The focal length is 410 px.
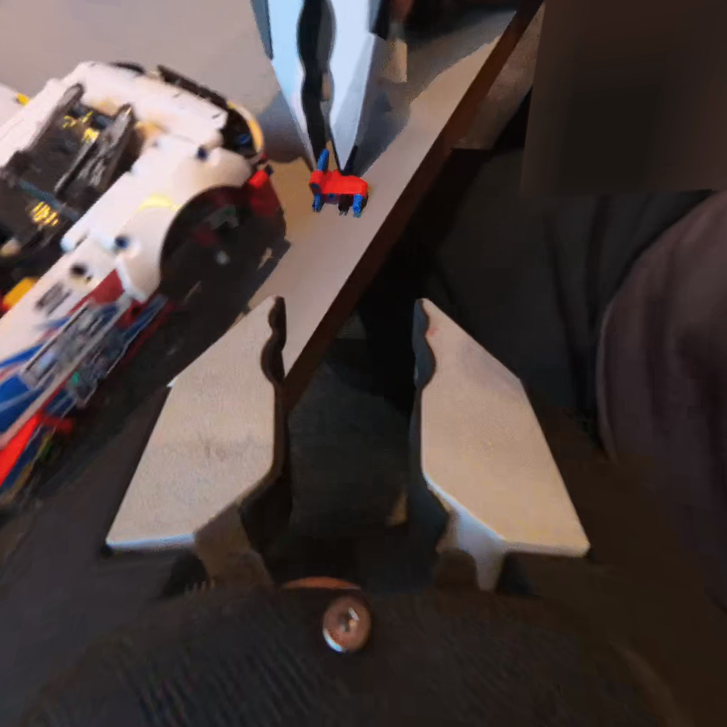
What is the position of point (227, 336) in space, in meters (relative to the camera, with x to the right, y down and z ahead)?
(-0.037, -0.008, 0.109)

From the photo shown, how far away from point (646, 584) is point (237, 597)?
0.057 m

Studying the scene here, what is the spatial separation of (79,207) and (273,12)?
5.88 inches

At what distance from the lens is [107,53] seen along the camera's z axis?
1.005 feet

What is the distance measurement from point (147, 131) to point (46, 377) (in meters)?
0.109

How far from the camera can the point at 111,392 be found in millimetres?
205

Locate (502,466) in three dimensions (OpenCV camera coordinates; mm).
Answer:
(25, 18, 76)

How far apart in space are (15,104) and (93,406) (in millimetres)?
277

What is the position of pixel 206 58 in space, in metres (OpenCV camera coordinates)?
(-0.119, -0.231, 0.290)

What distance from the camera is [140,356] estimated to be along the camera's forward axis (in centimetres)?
20.9

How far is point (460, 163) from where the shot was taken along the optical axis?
36.7cm

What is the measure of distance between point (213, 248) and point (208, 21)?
22.8 centimetres

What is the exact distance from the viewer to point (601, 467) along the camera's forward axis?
0.077 meters

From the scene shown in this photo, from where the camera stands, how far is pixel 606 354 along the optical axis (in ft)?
0.836

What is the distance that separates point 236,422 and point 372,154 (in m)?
0.211

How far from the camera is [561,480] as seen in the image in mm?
74

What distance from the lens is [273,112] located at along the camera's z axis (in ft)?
0.859

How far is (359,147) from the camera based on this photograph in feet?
0.794
